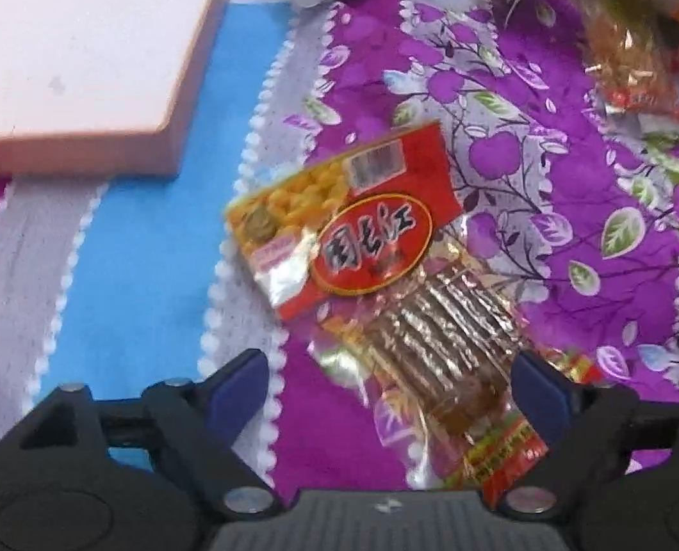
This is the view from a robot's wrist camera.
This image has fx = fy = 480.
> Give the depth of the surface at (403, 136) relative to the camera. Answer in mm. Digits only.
190
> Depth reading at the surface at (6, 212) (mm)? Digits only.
182
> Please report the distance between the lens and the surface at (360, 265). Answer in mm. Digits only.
178
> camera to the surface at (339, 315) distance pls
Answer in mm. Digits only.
172
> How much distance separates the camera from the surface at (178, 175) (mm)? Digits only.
197
